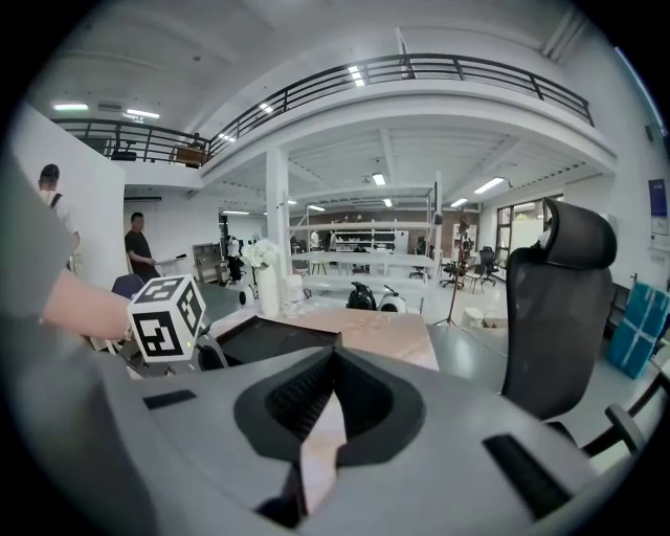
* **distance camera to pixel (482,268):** 10.8 ft
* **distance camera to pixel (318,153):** 8.5 ft
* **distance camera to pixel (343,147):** 7.8 ft
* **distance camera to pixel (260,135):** 6.0 ft
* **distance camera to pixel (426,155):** 7.9 ft
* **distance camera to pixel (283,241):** 7.4 ft
